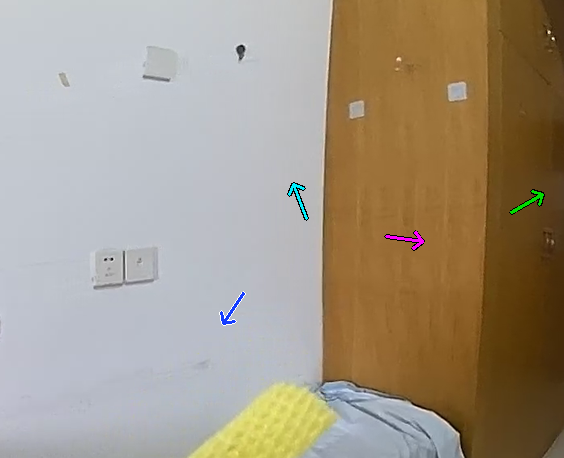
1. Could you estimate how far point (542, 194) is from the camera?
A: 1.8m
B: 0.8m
A: 1.8m
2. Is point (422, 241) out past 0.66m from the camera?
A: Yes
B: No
A: Yes
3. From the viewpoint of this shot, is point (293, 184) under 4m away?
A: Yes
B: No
A: Yes
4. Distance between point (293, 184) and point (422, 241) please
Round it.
0.5m
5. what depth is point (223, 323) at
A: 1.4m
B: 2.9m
A: 1.4m
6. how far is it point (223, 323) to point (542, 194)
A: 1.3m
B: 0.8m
A: 1.3m
